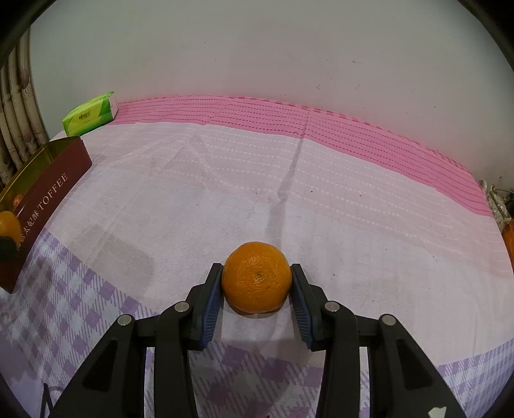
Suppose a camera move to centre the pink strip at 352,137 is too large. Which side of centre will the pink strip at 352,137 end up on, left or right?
left
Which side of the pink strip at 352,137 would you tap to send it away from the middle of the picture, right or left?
left
